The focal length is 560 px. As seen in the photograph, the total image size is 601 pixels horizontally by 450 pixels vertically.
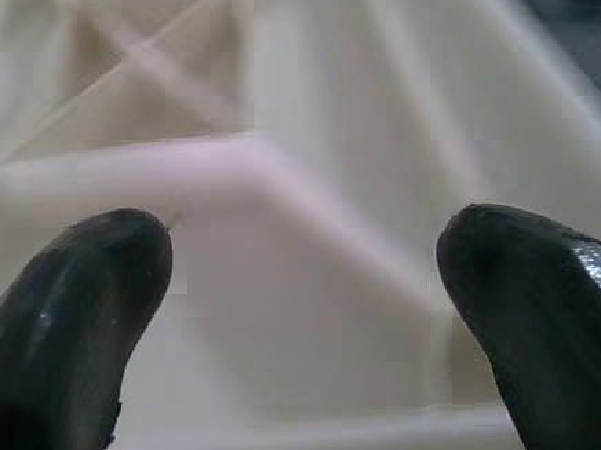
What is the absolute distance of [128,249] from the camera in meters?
0.083

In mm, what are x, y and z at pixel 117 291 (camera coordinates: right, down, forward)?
(-25, 9, 77)

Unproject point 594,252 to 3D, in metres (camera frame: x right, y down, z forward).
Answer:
(0.037, 0.003, 0.074)

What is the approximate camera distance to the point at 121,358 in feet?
0.264

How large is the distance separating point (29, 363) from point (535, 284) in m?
0.062

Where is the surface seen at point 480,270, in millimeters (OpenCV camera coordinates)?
(28, 7, 91)

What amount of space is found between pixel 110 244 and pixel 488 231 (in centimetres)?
5.7

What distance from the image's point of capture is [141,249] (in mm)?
87

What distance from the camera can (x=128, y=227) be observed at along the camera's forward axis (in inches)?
3.41

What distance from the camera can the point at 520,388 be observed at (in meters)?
0.080

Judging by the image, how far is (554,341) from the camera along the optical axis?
0.234 ft

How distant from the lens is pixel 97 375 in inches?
2.68

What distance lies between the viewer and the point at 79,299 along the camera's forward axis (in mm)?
66

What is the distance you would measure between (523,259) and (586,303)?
12 millimetres

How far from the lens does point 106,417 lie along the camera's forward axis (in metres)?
0.073

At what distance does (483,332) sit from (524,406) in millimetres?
15
